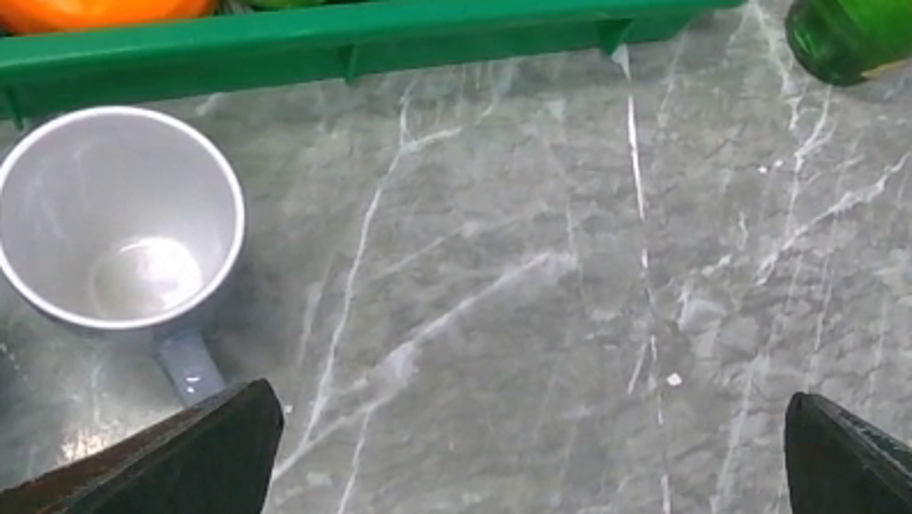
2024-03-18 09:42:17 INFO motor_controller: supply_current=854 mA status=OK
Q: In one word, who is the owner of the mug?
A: Unknown
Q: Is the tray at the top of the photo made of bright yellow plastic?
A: No, the tray at the top of the photo is green.
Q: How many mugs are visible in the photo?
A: There is one mug visible.
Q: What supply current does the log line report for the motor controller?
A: The log line reports a supply current of 854 mA.
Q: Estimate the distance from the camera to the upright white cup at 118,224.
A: Roughly 32.9cm.
